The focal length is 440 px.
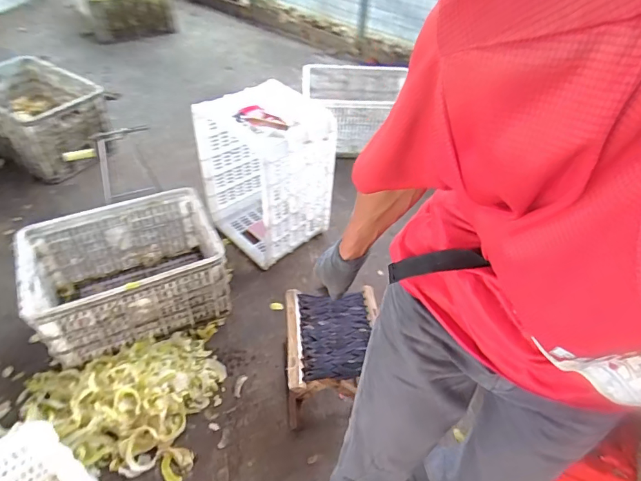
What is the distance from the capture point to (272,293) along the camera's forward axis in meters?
1.454

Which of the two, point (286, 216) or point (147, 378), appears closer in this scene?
point (147, 378)

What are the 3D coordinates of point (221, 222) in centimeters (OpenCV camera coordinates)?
(-37.8, -7.0, 166.5)

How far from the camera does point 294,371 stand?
1008 millimetres

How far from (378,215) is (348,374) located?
1.966ft

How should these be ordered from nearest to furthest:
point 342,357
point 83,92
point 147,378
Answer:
point 342,357 < point 147,378 < point 83,92

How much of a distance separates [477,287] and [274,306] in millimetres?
998

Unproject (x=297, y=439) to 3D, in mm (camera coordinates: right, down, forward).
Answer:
(-60, 523, 1146)

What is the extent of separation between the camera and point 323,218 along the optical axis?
160.7 cm

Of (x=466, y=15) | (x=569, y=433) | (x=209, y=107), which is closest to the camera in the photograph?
(x=466, y=15)

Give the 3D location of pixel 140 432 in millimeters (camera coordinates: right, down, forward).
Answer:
(-454, 483, 1098)

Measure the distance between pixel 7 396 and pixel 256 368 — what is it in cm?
67.0

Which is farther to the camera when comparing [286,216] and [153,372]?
[286,216]

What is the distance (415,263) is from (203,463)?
2.895 feet

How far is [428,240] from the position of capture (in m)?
0.550

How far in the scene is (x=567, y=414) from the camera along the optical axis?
0.550m

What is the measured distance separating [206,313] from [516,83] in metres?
1.271

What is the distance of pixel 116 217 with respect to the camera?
134.6 centimetres

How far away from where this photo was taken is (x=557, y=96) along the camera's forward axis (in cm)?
20.3

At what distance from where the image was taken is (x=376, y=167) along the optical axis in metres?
0.372

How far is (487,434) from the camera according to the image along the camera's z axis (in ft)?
2.155

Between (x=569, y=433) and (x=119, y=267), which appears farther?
(x=119, y=267)

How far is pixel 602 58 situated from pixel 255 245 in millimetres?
1474
